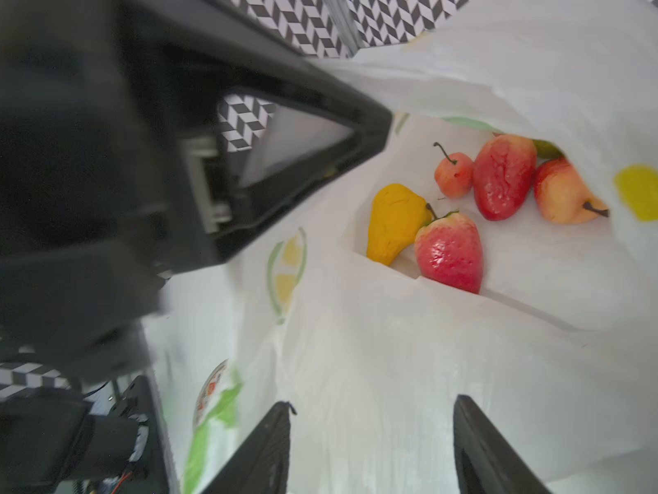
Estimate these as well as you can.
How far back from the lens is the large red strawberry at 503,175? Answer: It's about 0.24 m away.
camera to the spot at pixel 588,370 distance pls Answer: 0.17 m.
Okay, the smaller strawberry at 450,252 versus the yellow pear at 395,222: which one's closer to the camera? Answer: That would be the smaller strawberry.
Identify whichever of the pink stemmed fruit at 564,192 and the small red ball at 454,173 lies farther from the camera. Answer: The small red ball.
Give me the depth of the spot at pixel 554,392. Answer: Its depth is about 0.17 m.
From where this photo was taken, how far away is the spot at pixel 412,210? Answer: Close to 0.28 m.
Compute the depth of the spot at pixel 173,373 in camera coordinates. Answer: Roughly 0.41 m.
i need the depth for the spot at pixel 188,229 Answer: 0.09 m, roughly.
